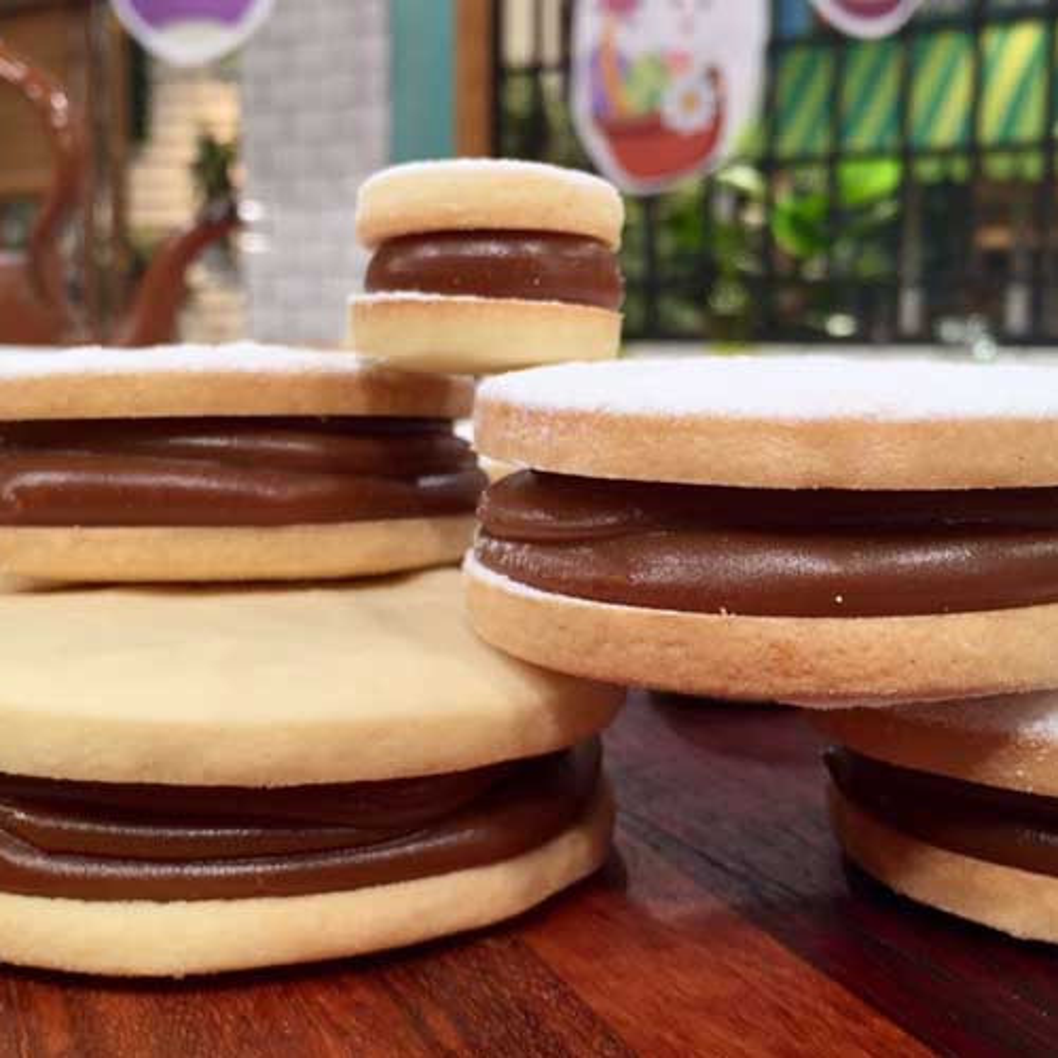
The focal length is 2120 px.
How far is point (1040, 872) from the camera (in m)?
0.268
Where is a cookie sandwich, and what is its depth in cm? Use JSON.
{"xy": [487, 265], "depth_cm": 31.4}
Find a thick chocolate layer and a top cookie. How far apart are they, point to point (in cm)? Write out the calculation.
Thick chocolate layer: at (500, 267), depth ~ 31.4 cm
Top cookie: at (487, 199), depth ~ 31.2 cm
Gap across the image ~ 1.0 cm
Depth gap = 31.4 - 31.2 = 0.2 cm
Straight-line distance = sqrt(gap across the image**2 + depth gap**2) = sqrt(1.0**2 + 0.2**2) = 1.0 cm
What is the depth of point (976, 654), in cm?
25.6
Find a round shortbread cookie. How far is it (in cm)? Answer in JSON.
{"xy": [479, 331], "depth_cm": 31.1}
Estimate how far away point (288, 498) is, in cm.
31.6
